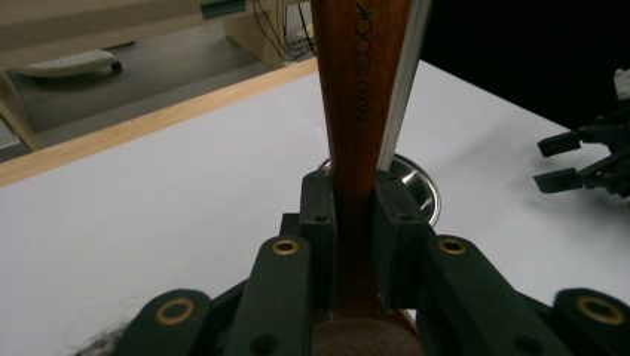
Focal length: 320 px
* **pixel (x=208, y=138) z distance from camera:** 42.8 cm.
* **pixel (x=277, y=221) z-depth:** 33.7 cm.
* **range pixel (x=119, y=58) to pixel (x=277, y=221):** 224.8 cm.
